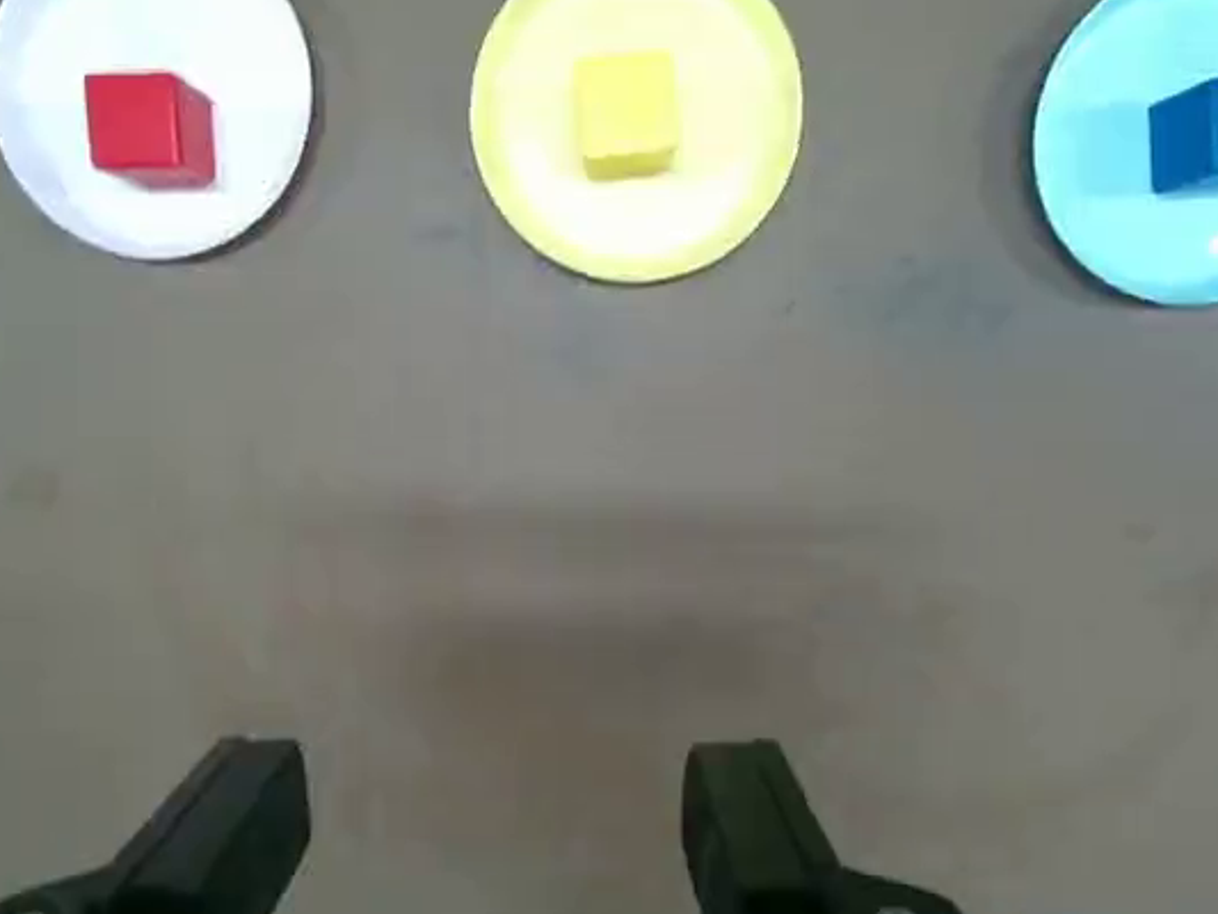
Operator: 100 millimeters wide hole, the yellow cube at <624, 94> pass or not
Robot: yes
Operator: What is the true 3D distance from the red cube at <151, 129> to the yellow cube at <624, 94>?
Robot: Around 250 millimeters.
